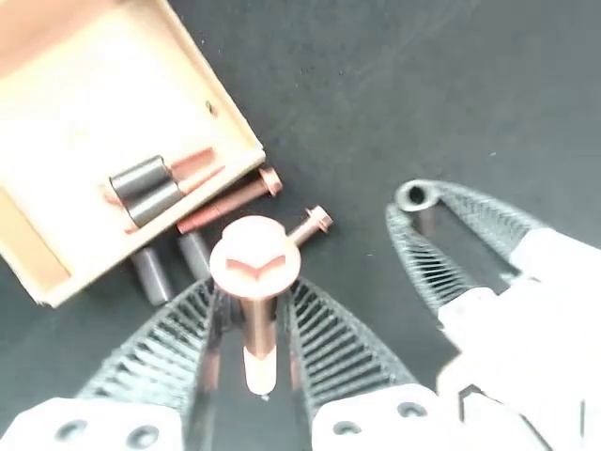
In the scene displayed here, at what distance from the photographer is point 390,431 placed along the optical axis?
0.237ft

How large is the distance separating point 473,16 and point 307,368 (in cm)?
28.8

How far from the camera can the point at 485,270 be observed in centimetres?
29.4

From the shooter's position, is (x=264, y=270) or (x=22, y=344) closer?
(x=264, y=270)

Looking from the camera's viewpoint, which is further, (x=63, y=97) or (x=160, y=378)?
(x=63, y=97)

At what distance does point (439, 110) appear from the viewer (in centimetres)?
29.1

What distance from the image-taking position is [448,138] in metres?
0.291

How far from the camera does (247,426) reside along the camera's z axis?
0.288 meters

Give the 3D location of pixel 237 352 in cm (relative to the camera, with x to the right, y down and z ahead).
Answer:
(-3.6, 9.0, 28.7)

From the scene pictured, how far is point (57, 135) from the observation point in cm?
27.6

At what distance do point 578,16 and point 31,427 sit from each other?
37.3 centimetres

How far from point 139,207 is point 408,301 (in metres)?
0.187

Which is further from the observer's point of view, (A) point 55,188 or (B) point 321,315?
(A) point 55,188

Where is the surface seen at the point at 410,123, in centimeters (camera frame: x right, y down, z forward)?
(8.1, -6.4, 29.0)

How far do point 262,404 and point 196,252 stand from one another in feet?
0.367

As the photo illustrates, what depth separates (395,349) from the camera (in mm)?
293

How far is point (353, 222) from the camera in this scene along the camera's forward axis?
29.0cm

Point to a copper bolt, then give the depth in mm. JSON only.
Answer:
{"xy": [254, 282], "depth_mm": 108}
